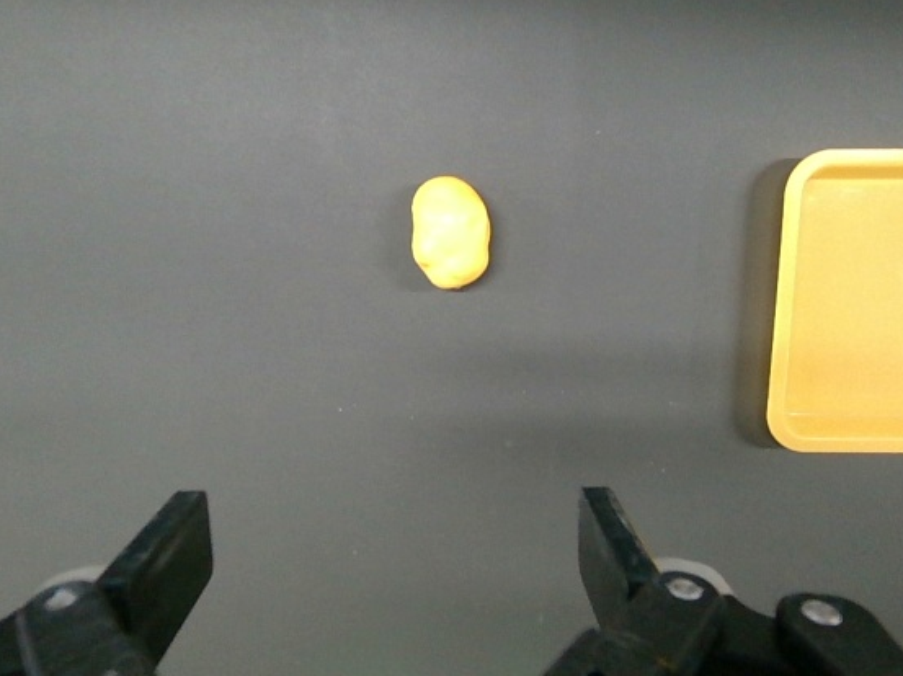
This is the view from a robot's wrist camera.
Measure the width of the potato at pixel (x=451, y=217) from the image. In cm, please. 6.2 centimetres
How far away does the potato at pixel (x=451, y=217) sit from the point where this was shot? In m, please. 0.511 metres
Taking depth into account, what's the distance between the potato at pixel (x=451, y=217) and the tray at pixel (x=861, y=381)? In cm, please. 40.4 centimetres
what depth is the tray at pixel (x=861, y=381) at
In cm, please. 57.0 centimetres
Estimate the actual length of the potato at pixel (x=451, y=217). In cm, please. 9.2 centimetres
